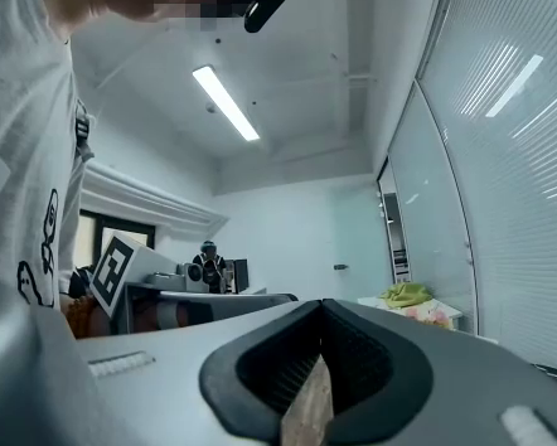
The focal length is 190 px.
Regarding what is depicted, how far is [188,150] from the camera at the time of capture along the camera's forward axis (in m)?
3.377

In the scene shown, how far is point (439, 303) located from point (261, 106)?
10.918ft

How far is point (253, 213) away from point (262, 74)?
2.323m

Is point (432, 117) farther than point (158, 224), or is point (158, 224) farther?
point (158, 224)

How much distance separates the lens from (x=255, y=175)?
377.9 centimetres

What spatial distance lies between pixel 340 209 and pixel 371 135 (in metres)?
1.343

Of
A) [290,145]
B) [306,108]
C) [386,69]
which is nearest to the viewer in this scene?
[386,69]

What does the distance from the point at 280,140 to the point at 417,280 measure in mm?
3337

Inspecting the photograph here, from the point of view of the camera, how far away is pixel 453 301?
891 mm

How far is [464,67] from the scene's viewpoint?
1.502 feet

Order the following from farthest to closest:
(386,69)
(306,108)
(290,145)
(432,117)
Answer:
1. (290,145)
2. (306,108)
3. (386,69)
4. (432,117)

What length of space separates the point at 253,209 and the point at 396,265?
270.9 centimetres

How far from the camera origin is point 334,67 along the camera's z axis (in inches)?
72.68

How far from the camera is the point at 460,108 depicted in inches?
23.36

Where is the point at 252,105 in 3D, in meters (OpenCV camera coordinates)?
(-0.469, -1.792, 2.687)

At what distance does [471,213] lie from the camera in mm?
672

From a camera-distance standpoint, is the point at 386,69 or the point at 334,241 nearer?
the point at 386,69

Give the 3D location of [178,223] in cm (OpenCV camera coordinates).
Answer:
(-178.9, 2.5, 336.8)

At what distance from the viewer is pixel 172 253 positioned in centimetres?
322.1

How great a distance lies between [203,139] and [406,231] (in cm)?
370.7

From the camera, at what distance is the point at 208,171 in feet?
12.852

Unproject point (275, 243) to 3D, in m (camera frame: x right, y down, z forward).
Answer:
(-0.062, 0.370, 3.429)

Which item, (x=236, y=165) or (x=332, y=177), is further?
(x=236, y=165)
